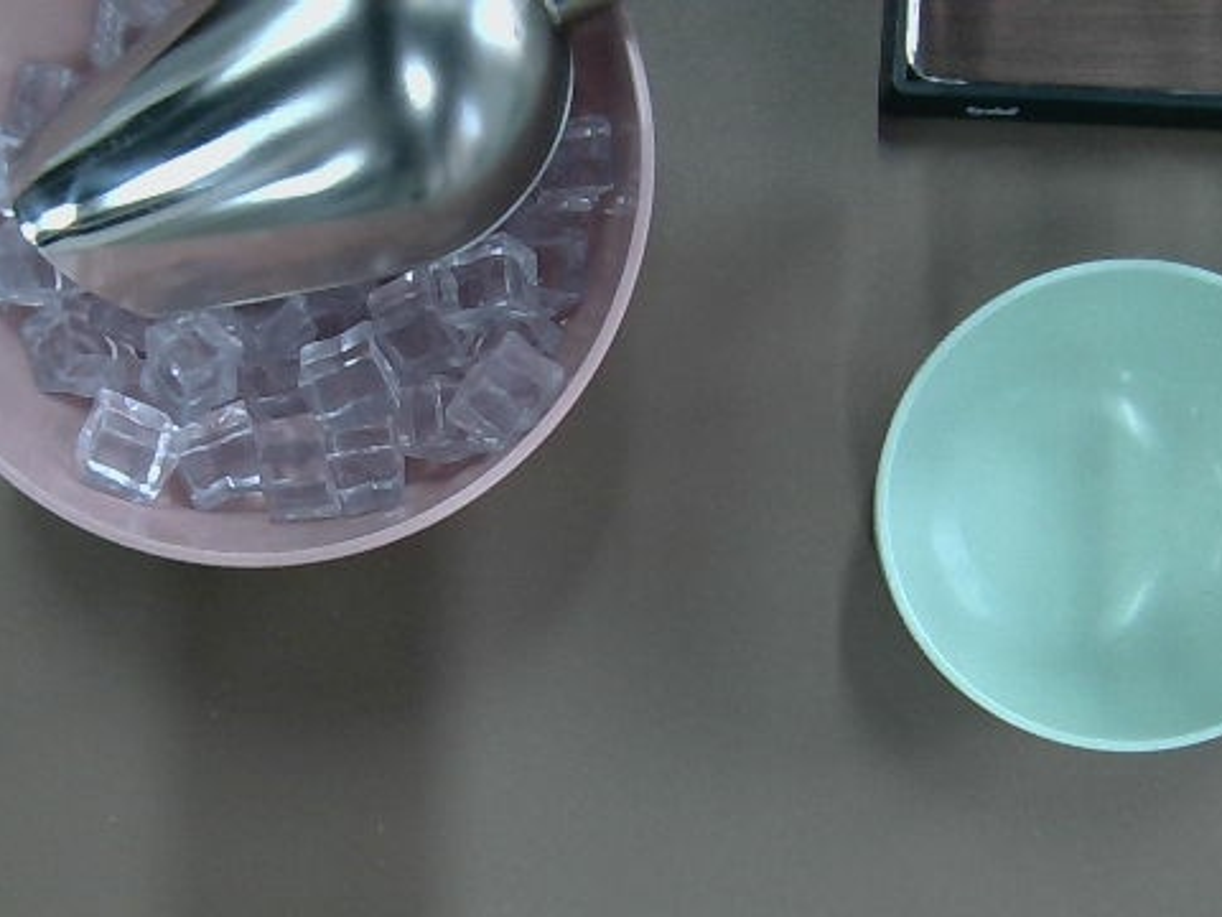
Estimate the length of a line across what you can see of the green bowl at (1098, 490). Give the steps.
Actual size ≈ 13.5 cm
Opposite edges: (1098, 263), (1098, 747)
Size in pixels = 747 - 263 = 484 px
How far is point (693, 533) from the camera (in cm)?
38.6
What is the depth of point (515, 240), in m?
0.323
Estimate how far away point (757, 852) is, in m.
0.385
